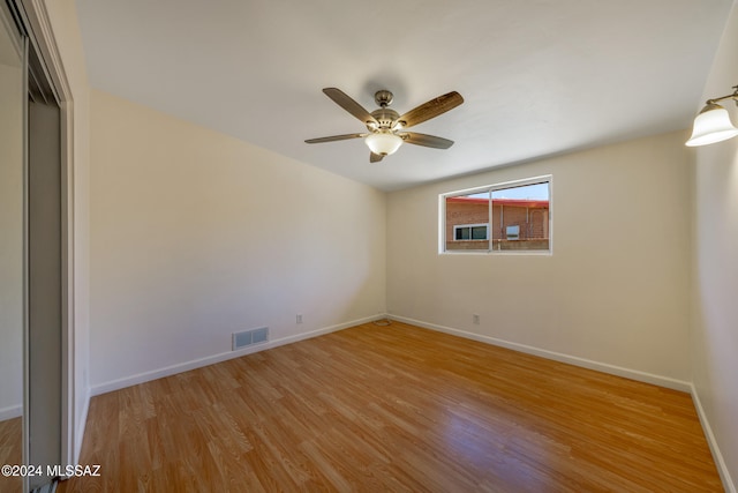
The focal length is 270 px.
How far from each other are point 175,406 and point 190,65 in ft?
8.77

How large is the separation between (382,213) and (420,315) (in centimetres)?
190

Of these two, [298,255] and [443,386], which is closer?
[443,386]

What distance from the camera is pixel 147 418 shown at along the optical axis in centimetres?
206

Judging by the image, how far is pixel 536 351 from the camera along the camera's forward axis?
10.5 feet

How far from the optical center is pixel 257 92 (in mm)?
2311

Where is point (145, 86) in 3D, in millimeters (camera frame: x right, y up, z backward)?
(-1899, 1364, -2324)

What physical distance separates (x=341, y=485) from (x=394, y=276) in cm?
350

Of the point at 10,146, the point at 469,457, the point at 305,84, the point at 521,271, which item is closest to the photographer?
the point at 10,146

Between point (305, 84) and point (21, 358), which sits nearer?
point (21, 358)

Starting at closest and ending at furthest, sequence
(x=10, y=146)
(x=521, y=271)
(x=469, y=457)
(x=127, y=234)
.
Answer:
(x=10, y=146), (x=469, y=457), (x=127, y=234), (x=521, y=271)

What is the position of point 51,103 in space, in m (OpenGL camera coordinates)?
(-1.68, 0.76, -1.44)

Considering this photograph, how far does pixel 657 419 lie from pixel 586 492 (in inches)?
45.3

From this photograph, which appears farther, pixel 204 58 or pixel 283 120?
pixel 283 120

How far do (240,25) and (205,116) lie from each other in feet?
4.51

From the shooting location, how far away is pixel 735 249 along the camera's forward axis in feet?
4.43

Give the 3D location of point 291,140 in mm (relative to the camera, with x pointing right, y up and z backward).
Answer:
(-894, 1219, -3137)

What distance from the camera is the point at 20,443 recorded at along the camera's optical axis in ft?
3.53

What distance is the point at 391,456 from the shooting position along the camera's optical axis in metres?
1.69

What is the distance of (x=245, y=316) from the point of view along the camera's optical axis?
328cm

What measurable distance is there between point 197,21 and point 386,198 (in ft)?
11.8

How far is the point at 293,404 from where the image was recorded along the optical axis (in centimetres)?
226

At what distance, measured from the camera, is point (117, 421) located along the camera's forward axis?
79.1 inches
